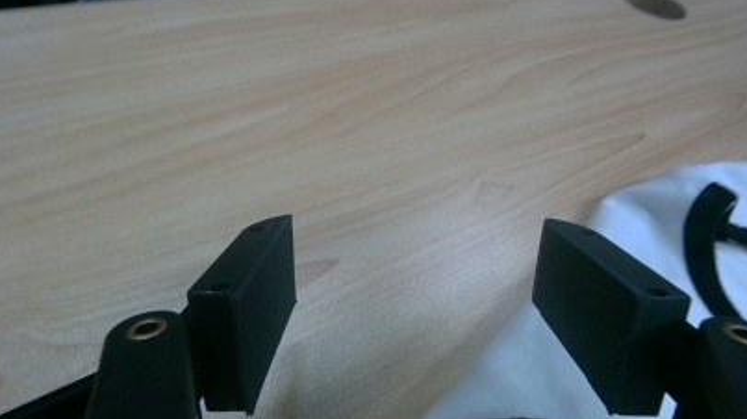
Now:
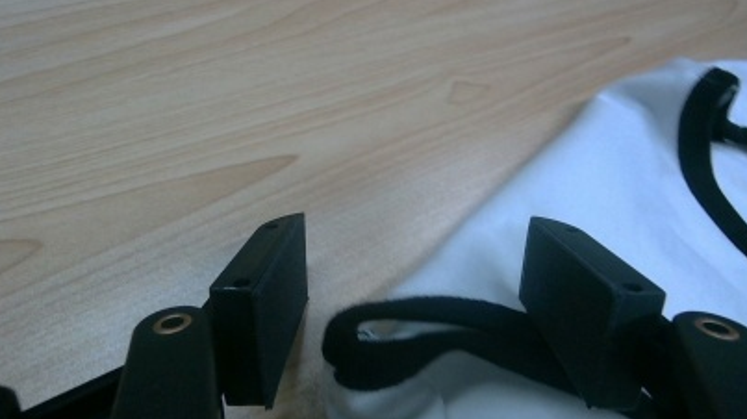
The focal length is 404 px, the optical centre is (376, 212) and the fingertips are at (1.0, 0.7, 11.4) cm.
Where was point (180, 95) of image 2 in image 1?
[232, 196]
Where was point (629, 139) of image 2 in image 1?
[638, 244]
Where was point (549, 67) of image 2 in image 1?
[569, 165]
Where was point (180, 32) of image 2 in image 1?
[231, 132]
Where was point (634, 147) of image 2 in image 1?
[644, 253]
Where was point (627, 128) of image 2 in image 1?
[636, 234]
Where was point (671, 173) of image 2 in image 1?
[678, 278]
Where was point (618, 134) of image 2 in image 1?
[627, 238]
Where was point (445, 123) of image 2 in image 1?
[474, 224]
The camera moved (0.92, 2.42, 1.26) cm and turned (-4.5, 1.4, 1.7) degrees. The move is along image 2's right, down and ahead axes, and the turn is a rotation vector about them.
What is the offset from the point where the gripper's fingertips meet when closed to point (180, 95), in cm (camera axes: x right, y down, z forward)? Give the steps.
Match in image 1: (232, 196)
Lens distortion: small
Without the rotation = (232, 196) rotated by (4.5, -1.4, -1.7) degrees = (219, 168)
Shift in y = 168 - 95 = 73 px
Pixels from centre = 168 - 212 = -44 px
Depth = (focal length · move down - pixels from centre · move ahead) / shift = (404 · 2.42 - (-44) · 1.26) / 73 = (977.68 - (-55.44)) / 73 = 1033.12 / 73 = 14.2 cm
Right of the camera = (x - centre x) · depth / focal length = (180 - 376) · 14.2 / 404 = -6.9 cm
Down from the camera = (y - centre y) · depth / focal length = (95 - 212) · 14.2 / 404 = -4.1 cm
From the fingertips = (right, down, depth) - fingertips = (-6.9, -4.1, 14.2) - (1.0, 0.7, 11.4) = (-7.9, -4.8, 2.8) cm
Would closing now pinch that exact spot? no
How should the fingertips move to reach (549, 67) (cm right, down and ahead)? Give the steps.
Match in image 1: (569, 165)
Lens distortion: small
Without the rotation = (569, 165) rotated by (4.5, -1.4, -1.7) degrees = (557, 128)
Shift in y = 128 - 67 = 61 px
Pixels from centre = 128 - 212 = -84 px
Depth = (focal length · move down - pixels from centre · move ahead) / shift = (404 · 2.42 - (-84) · 1.26) / 61 = (977.68 - (-105.84)) / 61 = 1083.52 / 61 = 17.8 cm
Right of the camera = (x - centre x) · depth / focal length = (549 - 376) · 17.8 / 404 = 7.6 cm
Down from the camera = (y - centre y) · depth / focal length = (67 - 212) · 17.8 / 404 = -6.4 cm
From the fingertips = (right, down, depth) - fingertips = (7.6, -6.4, 17.8) - (1.0, 0.7, 11.4) = (6.6, -7.1, 6.4) cm
Would closing now pinch that exact spot? no
